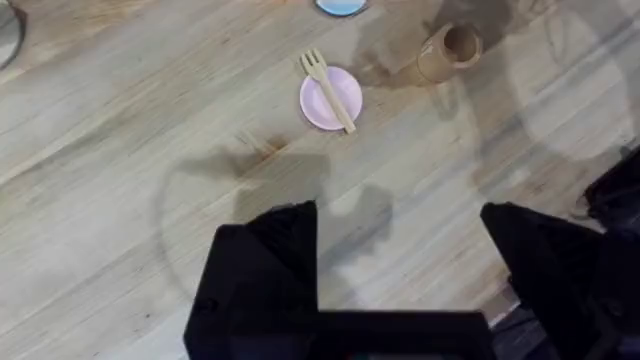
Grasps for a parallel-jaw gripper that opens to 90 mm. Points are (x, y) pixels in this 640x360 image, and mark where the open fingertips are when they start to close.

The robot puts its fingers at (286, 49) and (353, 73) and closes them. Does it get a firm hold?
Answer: No

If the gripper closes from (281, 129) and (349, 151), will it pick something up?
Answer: No

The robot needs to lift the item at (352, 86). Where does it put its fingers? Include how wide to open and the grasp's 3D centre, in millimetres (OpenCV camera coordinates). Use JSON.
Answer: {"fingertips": [[321, 134], [337, 65]], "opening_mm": 90, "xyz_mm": [16, -106, 460]}

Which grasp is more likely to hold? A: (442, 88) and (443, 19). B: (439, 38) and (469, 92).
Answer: A

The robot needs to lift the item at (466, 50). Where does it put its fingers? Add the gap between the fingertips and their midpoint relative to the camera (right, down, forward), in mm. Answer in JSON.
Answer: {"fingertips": [[429, 27], [463, 79]], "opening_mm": 78, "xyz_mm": [164, -164, 461]}

